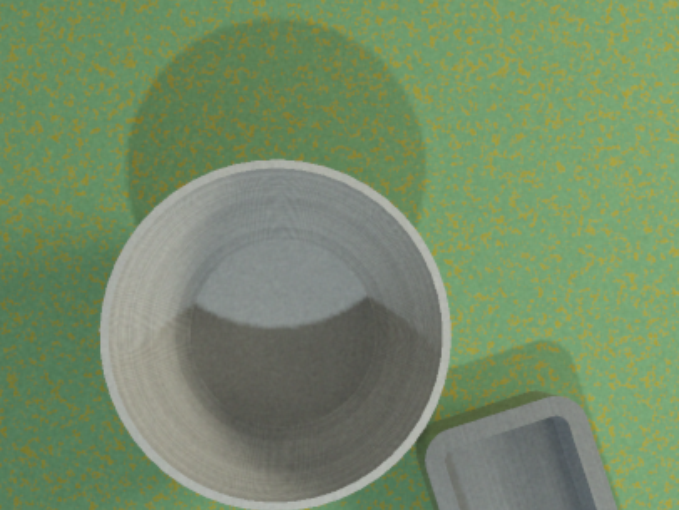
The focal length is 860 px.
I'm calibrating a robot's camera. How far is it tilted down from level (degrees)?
85°
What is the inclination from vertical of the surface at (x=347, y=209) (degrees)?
10°
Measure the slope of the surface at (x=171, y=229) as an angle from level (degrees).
81°
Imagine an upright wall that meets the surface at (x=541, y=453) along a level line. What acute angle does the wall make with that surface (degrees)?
90°
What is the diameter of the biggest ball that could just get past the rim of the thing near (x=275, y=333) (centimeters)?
9.1 cm
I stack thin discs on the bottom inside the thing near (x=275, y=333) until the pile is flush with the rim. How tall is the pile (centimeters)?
6.5 cm
